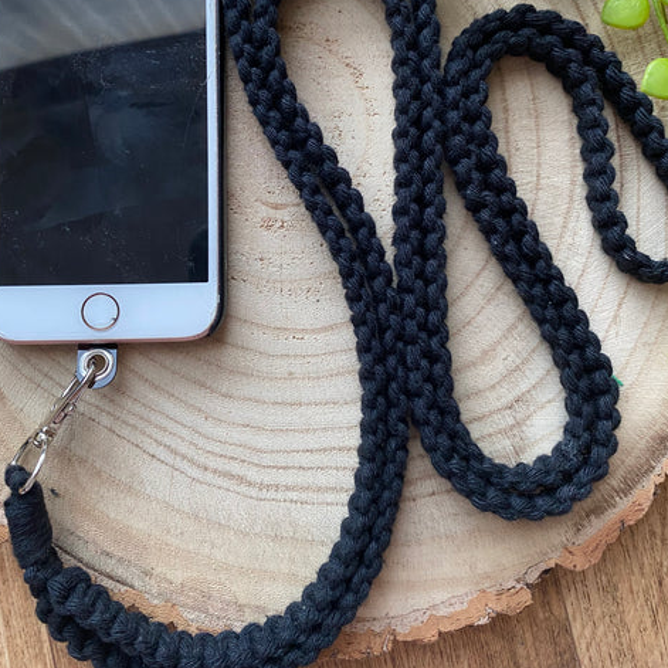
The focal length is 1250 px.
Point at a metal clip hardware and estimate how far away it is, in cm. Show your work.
Location: (65, 404)
Edges: (20, 492), (108, 348)
Size in the image = √((108 - 20)² + (492 - 348)²) = 169 px
Physical size ≈ 4.9 cm
Distance = focal length · physical size / size in the image = 1250 · 4.9 / 169 = 36.2 cm
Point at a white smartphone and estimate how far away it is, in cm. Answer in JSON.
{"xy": [102, 105], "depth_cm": 36.6}
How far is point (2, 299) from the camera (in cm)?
36.2
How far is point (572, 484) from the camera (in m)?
0.359
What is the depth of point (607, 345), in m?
0.372
